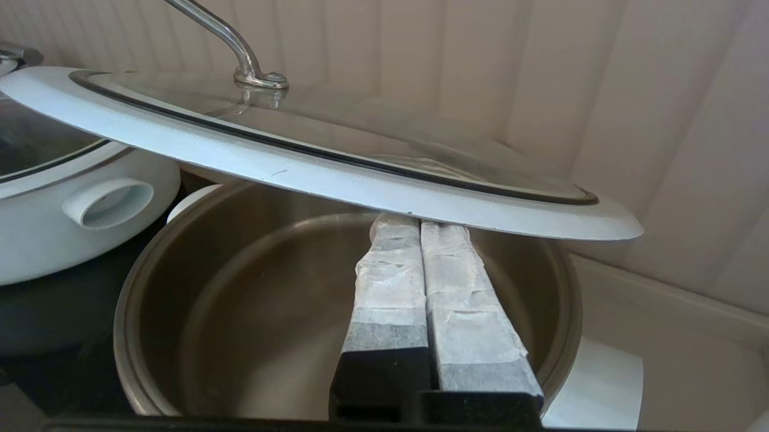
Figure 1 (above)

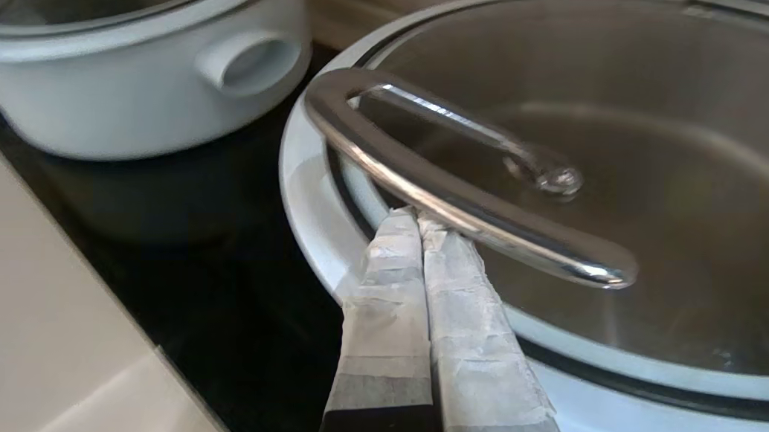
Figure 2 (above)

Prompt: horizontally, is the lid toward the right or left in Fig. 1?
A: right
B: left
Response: B

